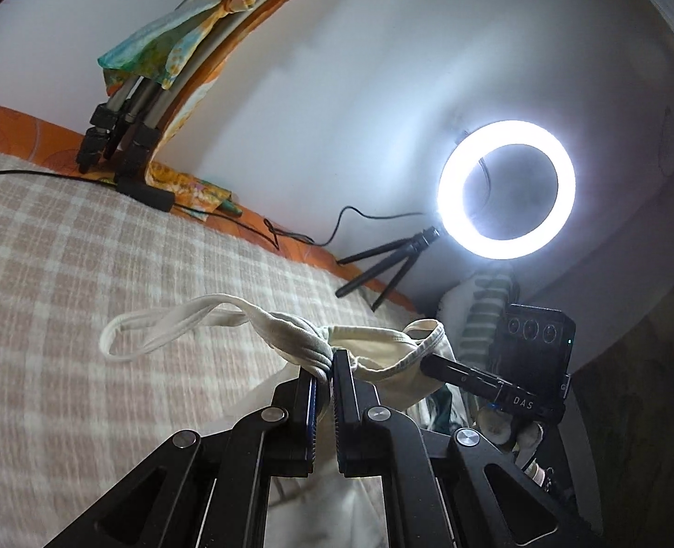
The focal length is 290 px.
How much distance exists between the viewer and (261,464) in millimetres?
58

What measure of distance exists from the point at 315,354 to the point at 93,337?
15.3 cm

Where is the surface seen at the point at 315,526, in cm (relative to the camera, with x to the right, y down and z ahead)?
(-1.4, 18.3, 14.8)

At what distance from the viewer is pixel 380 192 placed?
43.3 centimetres

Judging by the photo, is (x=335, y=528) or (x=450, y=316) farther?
(x=450, y=316)

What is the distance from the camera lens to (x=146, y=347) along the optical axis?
161 millimetres

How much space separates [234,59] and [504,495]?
0.33 metres

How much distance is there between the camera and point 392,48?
0.23m

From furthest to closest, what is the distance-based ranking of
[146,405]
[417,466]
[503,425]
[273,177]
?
[273,177] > [503,425] > [146,405] > [417,466]

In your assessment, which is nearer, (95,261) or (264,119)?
(95,261)

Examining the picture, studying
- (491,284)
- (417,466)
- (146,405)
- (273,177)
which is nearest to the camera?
(417,466)

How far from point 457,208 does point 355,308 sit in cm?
23.4

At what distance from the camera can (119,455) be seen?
0.11 metres

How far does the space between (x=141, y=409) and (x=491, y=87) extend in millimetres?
518

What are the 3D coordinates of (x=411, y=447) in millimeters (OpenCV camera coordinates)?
(20, 45, 64)

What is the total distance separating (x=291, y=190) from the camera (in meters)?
0.38

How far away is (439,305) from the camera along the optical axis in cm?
90.3

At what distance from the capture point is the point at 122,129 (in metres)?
0.19

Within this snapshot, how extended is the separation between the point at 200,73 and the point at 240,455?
26.5cm

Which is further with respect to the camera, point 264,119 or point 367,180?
point 367,180

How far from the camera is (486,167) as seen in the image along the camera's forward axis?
0.38m

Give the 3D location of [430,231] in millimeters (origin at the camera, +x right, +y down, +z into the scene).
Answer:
(155, -71, 455)

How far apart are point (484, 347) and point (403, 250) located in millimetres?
586
